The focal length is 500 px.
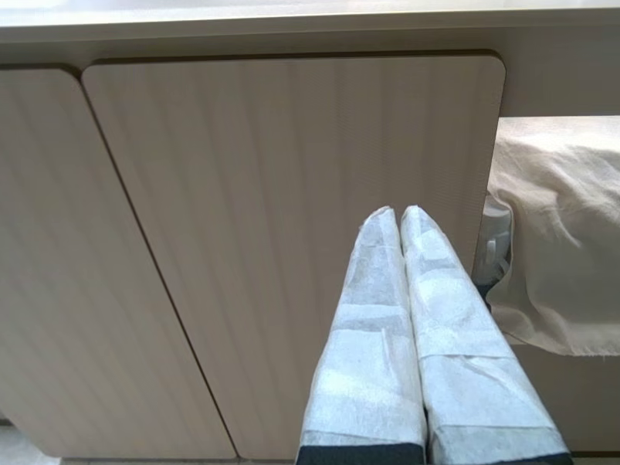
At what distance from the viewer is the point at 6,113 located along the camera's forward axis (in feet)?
1.80

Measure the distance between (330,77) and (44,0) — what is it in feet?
1.03

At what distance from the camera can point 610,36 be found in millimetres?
441

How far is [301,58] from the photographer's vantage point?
47.7 centimetres

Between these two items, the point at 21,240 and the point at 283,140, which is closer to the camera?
the point at 283,140

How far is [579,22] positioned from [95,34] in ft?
1.44

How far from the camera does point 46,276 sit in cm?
71.9

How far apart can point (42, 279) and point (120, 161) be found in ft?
0.86

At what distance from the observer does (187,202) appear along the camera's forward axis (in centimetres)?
60.4

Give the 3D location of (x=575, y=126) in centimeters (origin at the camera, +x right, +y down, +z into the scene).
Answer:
(42.5, -17.0, 77.3)

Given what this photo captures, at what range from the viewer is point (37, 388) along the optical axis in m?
0.93

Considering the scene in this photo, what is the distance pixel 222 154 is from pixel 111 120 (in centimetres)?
11.5

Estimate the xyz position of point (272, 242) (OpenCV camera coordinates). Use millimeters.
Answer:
(-45, 13, 632)

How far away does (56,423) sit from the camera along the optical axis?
1.01 metres

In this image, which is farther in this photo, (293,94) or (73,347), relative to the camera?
(73,347)

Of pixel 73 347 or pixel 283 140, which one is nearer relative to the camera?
pixel 283 140

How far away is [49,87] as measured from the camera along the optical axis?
0.53 metres

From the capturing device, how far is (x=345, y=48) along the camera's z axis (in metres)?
0.47

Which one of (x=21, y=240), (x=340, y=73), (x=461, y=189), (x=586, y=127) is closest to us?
(x=340, y=73)

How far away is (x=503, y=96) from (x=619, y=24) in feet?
0.38

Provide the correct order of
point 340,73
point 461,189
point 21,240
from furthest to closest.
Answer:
point 21,240, point 461,189, point 340,73

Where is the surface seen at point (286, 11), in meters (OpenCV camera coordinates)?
(-0.019, -0.200, 0.468)

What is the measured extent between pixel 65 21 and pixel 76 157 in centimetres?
14.4
